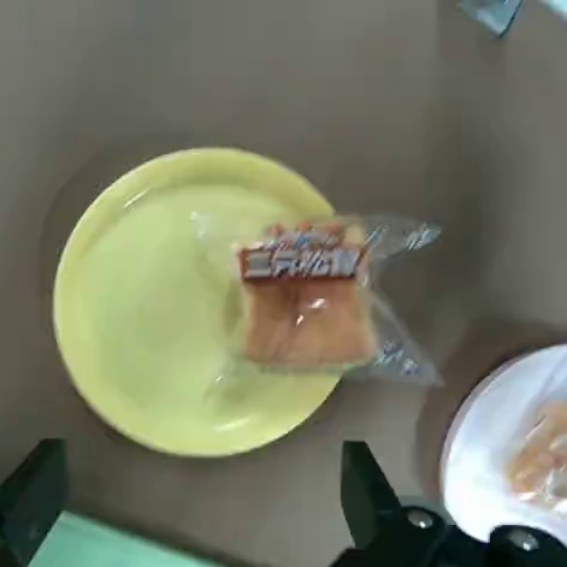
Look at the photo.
Question: What's the approach-axis offset to the green tray located at 81,547 from the fingertips?
(A) 126 mm
(B) 257 mm
(C) 62 mm
(D) 30 mm
Answer: (A)

Question: What is the full left/right, up/down, forward/back move of the jaws toward the yellow plate located at 146,316?
(A) left: 47 mm, down: 21 mm, forward: 136 mm
(B) left: 47 mm, up: 21 mm, forward: 136 mm
(C) right: 47 mm, down: 21 mm, forward: 136 mm
(D) right: 47 mm, up: 21 mm, forward: 136 mm
Answer: (B)

Question: In image space from the wrist cam, does the gripper go up or down toward the green tray located at 81,547?
(A) down
(B) up
Answer: (A)

Question: Which way is the green tray located at 81,547 from the gripper, left or right?
(A) left
(B) right
Answer: (A)

